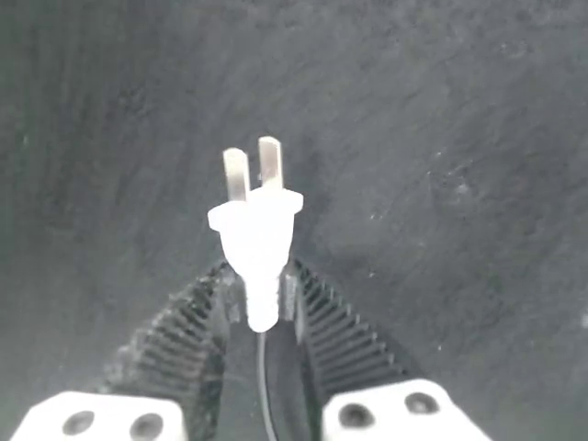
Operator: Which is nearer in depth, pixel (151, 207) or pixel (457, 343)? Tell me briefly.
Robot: The nearer one is pixel (151, 207).
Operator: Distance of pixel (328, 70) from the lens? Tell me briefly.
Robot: That's 125 millimetres.
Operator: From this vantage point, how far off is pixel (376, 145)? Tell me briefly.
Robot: Its depth is about 132 millimetres.
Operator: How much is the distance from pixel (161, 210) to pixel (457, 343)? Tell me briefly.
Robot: 113 millimetres or so.
